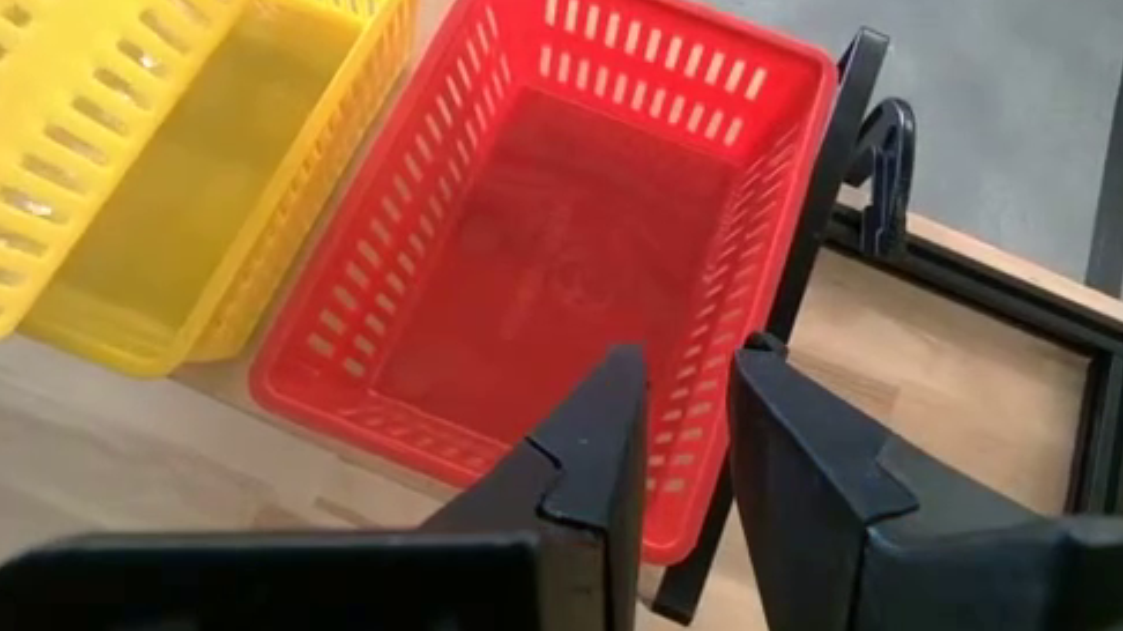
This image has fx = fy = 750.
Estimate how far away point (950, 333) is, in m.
0.416
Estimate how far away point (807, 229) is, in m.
0.223
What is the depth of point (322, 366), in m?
0.202
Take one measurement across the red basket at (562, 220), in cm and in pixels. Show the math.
True span ~ 11.4 cm
Opposite edges: (365, 162), (763, 317)
Apparent span = sqrt((763 - 365)**2 + (317 - 162)**2) = 427 px
